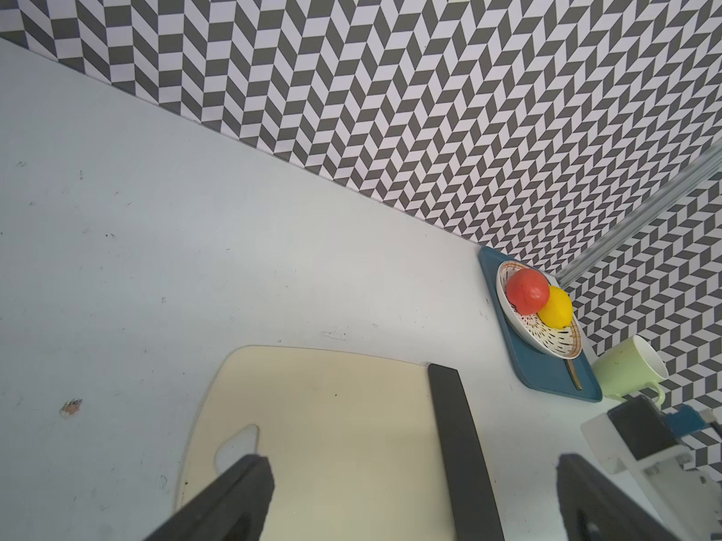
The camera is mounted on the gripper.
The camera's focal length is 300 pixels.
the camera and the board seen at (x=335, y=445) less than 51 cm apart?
Yes.
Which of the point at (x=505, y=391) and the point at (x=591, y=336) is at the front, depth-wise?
The point at (x=505, y=391).
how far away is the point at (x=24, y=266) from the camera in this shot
About 26.2 cm.
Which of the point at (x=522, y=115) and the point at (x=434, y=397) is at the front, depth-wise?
The point at (x=434, y=397).
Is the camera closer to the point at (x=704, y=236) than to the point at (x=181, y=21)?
No.
